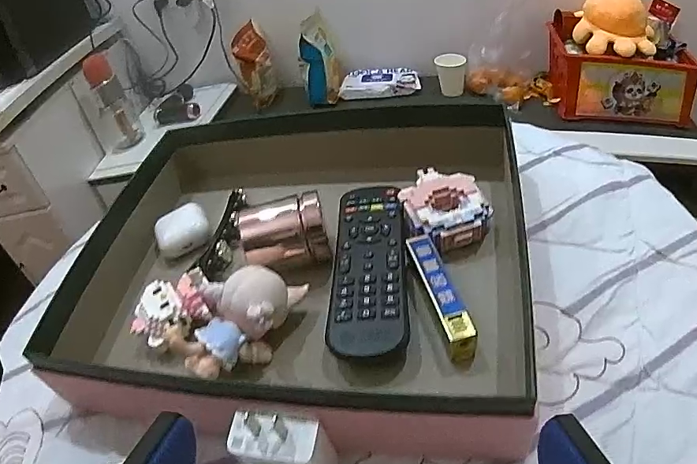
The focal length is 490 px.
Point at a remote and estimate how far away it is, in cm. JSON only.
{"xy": [366, 324], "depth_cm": 25.8}
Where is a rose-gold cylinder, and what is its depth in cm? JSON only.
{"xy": [283, 232], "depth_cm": 28.9}
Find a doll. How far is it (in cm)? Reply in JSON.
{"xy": [256, 300], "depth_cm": 26.0}
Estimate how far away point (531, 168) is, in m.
0.354
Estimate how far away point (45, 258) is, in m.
1.092
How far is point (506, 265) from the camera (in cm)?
29.3
